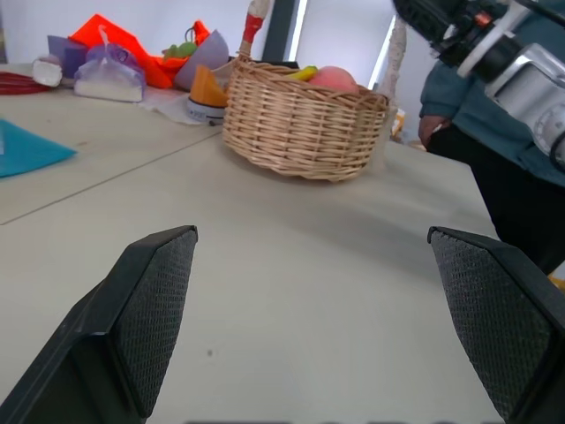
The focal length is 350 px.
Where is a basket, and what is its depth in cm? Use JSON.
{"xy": [297, 128], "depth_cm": 36.9}
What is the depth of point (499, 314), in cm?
7.1
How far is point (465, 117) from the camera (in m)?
0.858
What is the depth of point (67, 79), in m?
0.540
